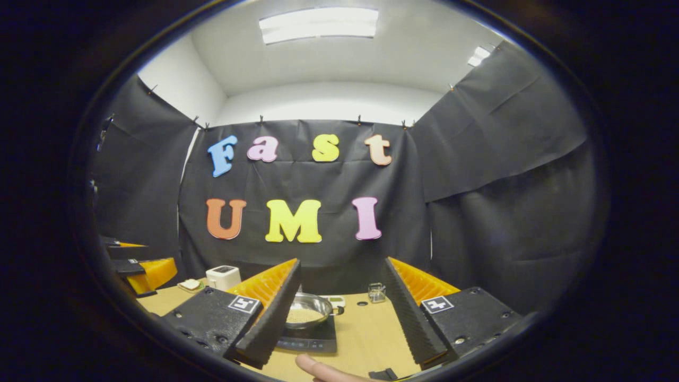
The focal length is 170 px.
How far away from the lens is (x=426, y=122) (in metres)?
1.085

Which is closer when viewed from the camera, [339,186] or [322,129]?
[339,186]

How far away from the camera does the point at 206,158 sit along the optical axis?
103.3 centimetres

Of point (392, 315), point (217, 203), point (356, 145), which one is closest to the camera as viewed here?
point (392, 315)

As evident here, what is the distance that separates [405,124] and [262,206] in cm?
142.0

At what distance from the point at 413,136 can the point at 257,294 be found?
4.944 ft

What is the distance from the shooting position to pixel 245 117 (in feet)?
5.837

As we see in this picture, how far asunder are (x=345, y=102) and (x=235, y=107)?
5.264 feet

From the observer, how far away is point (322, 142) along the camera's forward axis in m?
1.267

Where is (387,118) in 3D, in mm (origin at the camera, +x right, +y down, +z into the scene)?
(439, -819, 1413)

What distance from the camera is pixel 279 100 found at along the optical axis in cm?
187.0

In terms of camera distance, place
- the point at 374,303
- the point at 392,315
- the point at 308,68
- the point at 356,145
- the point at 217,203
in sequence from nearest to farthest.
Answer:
the point at 392,315 < the point at 374,303 < the point at 217,203 < the point at 356,145 < the point at 308,68

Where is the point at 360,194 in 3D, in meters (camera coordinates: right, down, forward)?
(0.131, -0.007, 1.129)

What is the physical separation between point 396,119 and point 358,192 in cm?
93.3

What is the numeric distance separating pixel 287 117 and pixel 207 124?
2.609ft

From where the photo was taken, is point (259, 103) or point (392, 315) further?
point (259, 103)

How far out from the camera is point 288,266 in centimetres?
13.0

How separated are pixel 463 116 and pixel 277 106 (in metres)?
2.067

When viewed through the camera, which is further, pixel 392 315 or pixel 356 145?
pixel 356 145

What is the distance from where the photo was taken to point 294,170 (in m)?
1.179

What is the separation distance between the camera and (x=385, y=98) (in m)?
1.928

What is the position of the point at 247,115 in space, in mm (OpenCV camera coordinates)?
(-1237, -1211, 1792)

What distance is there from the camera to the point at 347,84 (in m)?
2.040
